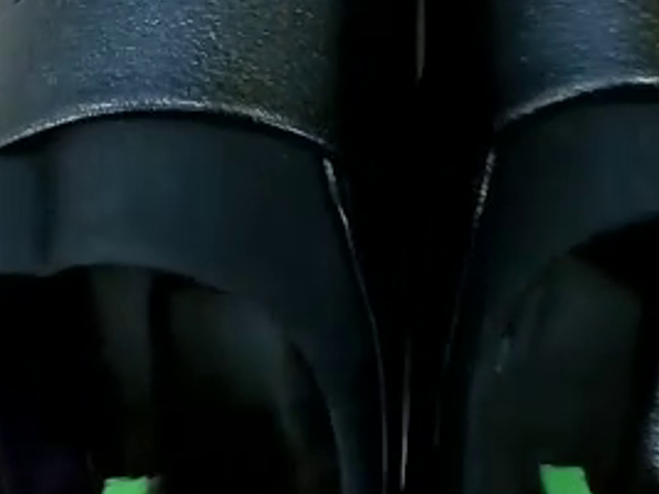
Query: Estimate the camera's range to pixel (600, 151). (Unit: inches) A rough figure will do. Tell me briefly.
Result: Estimated at 4 inches.
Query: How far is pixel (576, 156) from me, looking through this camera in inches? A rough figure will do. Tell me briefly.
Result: Its depth is about 4 inches.
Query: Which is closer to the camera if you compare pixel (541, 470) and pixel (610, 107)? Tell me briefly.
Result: Pixel (610, 107) is closer to the camera.
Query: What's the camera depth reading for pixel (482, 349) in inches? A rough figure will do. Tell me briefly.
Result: 4 inches, roughly.
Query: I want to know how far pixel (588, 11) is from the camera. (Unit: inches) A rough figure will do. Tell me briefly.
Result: 4 inches, roughly.
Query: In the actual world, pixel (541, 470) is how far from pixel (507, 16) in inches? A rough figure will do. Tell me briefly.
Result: Looks like 3 inches.
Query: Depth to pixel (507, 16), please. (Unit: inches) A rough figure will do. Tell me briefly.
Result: The depth is 4 inches.
